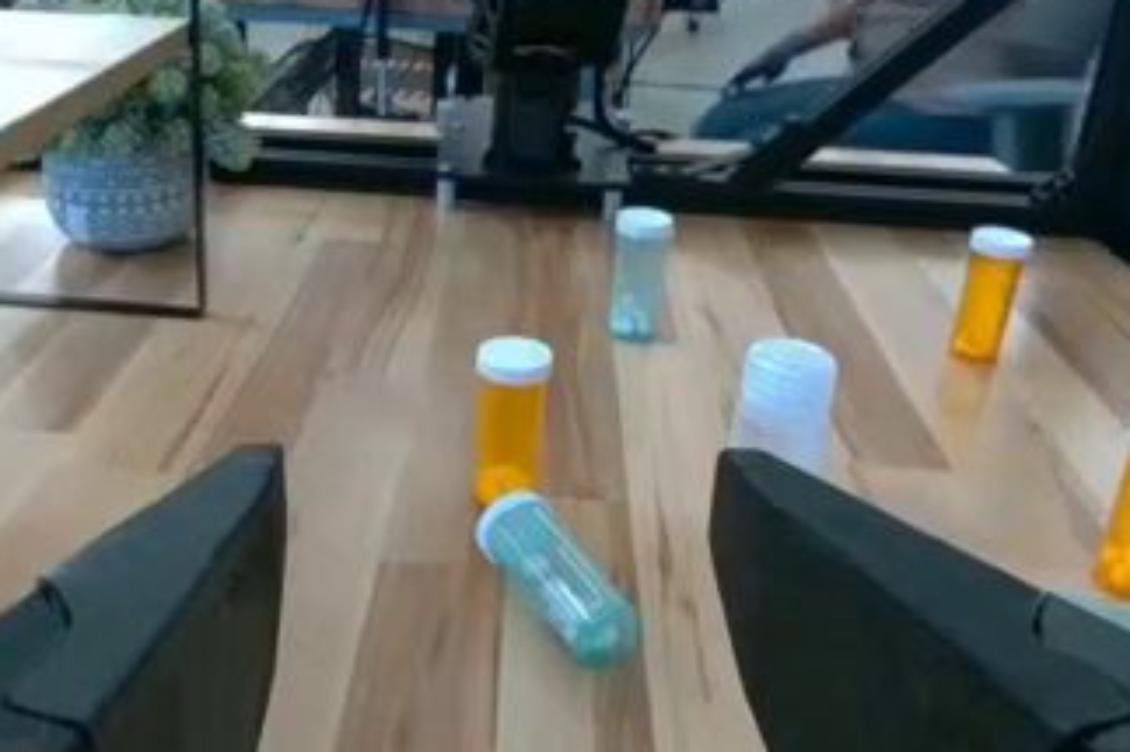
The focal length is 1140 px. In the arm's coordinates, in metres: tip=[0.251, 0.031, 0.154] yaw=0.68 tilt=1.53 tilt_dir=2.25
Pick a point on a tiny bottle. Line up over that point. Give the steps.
Tiny bottle: pixel (561, 582)
Going straight down, the gripper lands: below the image
Gap right in the image ≈ 0.039 m
Gap up in the image ≈ 0.205 m
Image right, in the arm's axes = (cos(yaw), sin(yaw)) = (cos(0.68), sin(0.68)) = (0.778, 0.629)
Image up, in the arm's axes = (-sin(yaw), cos(yaw)) = (-0.629, 0.778)
Move = gap right × image right + gap up × image up = 0.039 × (0.778, 0.629) + 0.205 × (-0.629, 0.778) = (-0.099, 0.184) m
Target = tip + move = (0.251, 0.031) + (-0.099, 0.184) = (0.152, 0.215) m
Distance to move = √((-0.099)² + 0.184²) = 0.209 m
Lined up to begin with (within 0.02 m)? 0.209 ≥ 0.02, so no
